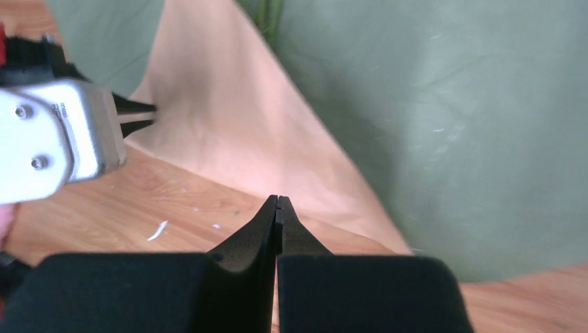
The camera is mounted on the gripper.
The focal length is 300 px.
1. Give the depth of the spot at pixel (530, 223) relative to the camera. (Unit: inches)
7.3 in
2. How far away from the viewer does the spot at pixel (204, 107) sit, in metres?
0.261 m
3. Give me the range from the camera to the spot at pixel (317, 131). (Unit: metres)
0.227 m
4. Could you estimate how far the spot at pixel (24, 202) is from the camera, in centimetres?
37.3 cm
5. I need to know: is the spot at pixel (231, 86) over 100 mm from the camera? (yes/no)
Yes
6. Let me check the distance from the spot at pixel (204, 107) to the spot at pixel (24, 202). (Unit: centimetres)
30.1 cm
